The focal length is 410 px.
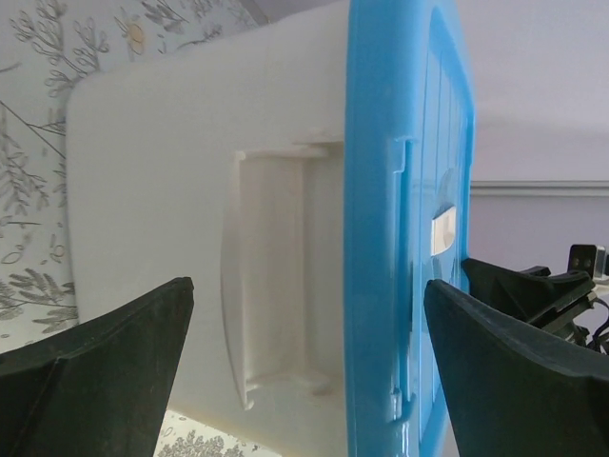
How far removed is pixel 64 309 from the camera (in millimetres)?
225

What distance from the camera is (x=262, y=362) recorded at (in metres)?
0.156

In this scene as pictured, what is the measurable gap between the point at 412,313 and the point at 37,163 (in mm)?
198

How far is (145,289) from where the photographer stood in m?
0.200

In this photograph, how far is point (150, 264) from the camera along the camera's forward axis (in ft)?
0.637

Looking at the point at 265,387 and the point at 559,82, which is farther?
the point at 559,82

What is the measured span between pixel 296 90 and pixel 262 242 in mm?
55

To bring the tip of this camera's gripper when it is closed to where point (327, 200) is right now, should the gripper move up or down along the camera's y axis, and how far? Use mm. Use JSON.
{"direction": "up", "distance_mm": 30}

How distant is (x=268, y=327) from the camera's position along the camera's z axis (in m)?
0.154

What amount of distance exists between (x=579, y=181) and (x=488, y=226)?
19.9 centimetres

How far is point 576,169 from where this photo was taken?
775 mm

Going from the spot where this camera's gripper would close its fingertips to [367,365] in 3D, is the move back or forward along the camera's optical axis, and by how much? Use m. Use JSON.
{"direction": "back", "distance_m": 0.021}

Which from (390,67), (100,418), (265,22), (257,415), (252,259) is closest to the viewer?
(100,418)

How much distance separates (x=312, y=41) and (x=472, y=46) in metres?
0.349

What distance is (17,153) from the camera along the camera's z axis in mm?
201

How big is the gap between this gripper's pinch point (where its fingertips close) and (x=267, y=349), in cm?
3.1

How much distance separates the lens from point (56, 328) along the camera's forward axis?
22.2 cm

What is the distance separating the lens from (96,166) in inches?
8.15

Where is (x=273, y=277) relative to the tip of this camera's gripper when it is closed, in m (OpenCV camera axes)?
(-0.013, -0.002, 0.002)

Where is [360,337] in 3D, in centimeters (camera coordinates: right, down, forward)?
(1.8, 3.4, 12.8)

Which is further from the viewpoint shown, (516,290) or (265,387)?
(516,290)

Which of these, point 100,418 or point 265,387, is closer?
point 100,418

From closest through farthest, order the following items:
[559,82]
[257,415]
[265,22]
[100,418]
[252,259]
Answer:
[100,418], [252,259], [257,415], [265,22], [559,82]

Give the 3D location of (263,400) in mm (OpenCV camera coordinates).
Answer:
(-17, 70, 167)

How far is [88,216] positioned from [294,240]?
12.9cm

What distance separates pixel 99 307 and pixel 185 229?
8.4 cm

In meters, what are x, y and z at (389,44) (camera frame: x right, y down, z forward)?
(0.025, -0.053, 0.118)
